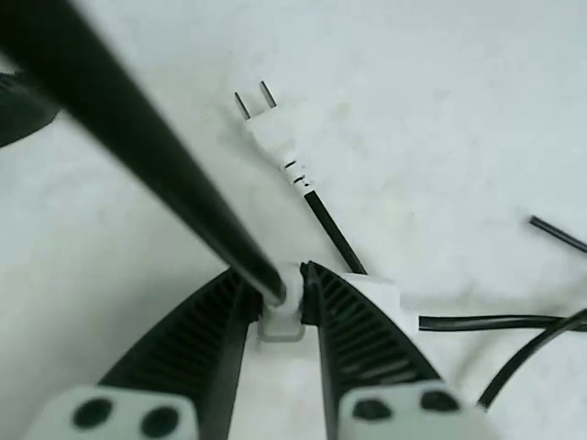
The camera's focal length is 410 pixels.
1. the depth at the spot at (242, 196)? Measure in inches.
about 6.8 in
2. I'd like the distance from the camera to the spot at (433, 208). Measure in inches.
about 6.9 in
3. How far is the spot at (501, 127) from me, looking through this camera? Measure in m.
about 0.191 m
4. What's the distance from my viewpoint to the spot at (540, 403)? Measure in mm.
about 155 mm
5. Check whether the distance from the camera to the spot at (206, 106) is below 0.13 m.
no
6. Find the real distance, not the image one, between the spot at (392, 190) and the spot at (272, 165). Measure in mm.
about 52 mm
